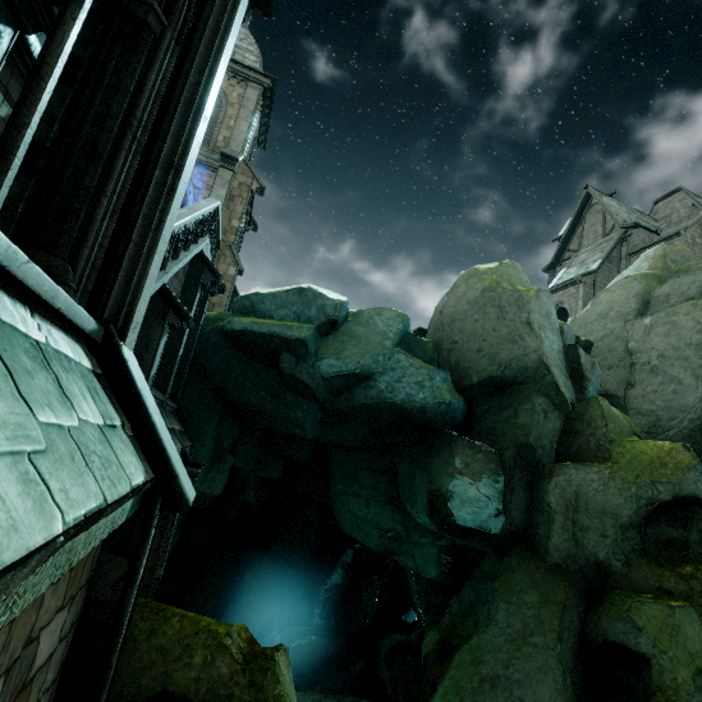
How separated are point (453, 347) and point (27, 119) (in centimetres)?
1256

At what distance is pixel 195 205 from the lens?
11.2 meters

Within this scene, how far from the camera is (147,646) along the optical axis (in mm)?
4563

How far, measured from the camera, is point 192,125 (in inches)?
184

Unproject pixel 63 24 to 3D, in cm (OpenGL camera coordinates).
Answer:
(-179, 202, -271)

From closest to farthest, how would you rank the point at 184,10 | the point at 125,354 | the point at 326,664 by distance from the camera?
the point at 125,354, the point at 184,10, the point at 326,664

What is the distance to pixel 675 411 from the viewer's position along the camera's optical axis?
44.9 feet

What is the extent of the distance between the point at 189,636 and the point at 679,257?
22997 millimetres

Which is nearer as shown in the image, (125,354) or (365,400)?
(125,354)

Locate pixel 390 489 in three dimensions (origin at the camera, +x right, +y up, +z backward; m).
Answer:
(1.66, -5.75, -16.63)

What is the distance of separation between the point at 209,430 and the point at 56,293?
44.3 feet

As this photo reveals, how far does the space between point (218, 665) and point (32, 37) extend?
9685 mm

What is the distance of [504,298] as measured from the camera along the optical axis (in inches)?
521

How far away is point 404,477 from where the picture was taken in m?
15.5

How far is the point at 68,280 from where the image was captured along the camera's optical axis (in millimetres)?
3187

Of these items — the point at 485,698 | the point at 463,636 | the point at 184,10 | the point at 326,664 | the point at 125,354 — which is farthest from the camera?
the point at 326,664

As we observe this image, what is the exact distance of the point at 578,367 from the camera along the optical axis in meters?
14.1

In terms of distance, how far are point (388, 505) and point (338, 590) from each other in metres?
11.4

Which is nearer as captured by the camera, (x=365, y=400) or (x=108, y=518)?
(x=108, y=518)

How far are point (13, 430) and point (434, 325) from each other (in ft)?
48.0

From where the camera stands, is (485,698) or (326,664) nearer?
(485,698)

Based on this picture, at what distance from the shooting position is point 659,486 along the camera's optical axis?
10.6m

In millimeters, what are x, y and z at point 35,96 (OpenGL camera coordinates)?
(-1881, 1510, -2581)
